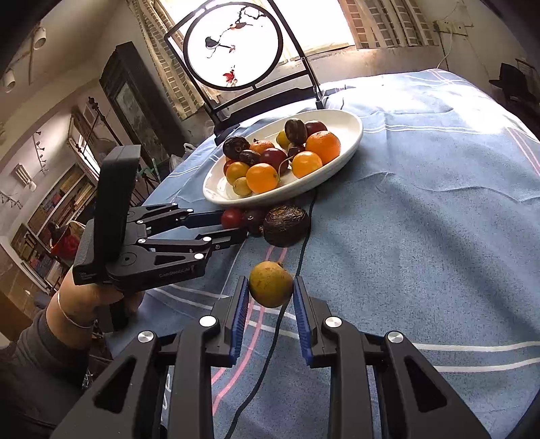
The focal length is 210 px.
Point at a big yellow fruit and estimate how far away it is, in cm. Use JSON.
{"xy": [270, 284], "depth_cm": 11.7}
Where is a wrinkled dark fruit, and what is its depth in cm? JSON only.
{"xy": [237, 144], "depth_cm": 30.9}
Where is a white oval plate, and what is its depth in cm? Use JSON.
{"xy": [340, 122], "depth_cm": 28.6}
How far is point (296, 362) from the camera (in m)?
0.112
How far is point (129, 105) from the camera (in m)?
1.287
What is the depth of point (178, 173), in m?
0.567
